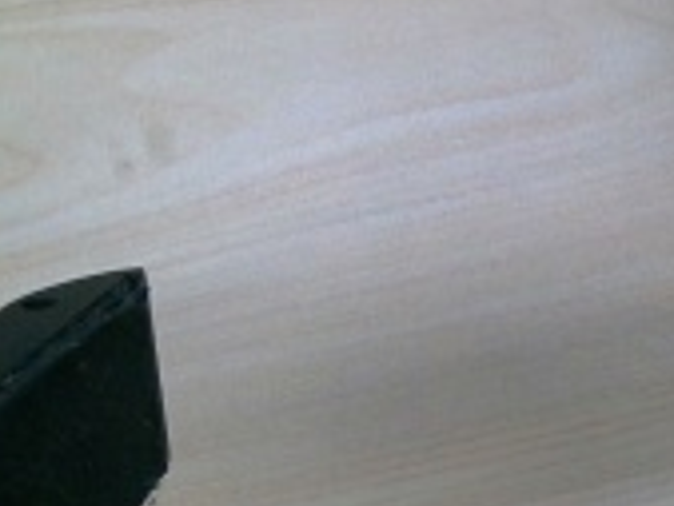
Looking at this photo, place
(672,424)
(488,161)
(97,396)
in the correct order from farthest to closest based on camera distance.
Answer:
(488,161) → (672,424) → (97,396)

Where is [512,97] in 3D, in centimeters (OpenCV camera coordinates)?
(3.9, -3.5, 19.1)

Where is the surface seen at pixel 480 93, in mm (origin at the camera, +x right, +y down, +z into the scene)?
(32, -36, 193)

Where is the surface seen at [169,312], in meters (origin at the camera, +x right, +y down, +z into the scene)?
(-0.034, 0.013, 0.192)

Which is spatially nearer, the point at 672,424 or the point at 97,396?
the point at 97,396

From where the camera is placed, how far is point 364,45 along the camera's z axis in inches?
7.87

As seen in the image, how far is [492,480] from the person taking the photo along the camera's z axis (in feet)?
0.562

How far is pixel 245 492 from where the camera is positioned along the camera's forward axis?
179 mm

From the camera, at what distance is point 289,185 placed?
0.194 meters

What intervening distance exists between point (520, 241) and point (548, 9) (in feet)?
0.181

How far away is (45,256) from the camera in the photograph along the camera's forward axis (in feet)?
0.652

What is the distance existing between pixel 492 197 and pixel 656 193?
36mm

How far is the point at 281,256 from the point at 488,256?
0.144ft

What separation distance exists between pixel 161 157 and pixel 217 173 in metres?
0.013

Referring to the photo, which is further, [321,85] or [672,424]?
[321,85]

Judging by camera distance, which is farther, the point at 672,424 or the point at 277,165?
the point at 277,165

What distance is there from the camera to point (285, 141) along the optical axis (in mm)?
197

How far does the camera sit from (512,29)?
195 millimetres

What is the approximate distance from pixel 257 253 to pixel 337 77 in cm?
4.3

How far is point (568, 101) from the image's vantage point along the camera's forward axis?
0.189m

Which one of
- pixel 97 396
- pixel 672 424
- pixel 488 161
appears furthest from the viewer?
pixel 488 161

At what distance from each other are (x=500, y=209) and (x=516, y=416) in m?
0.045

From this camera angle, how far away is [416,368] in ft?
0.590
